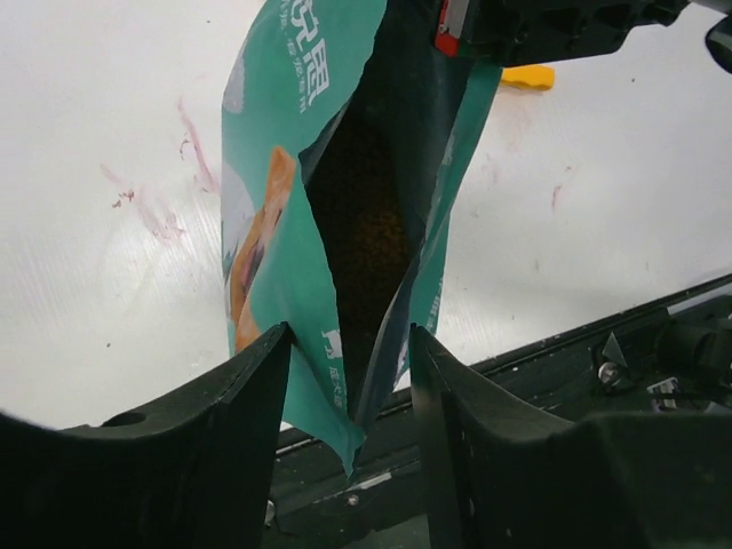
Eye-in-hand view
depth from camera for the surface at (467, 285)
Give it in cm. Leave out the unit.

50.8

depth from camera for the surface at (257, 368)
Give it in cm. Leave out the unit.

10.8

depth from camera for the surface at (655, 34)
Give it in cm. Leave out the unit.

52.2

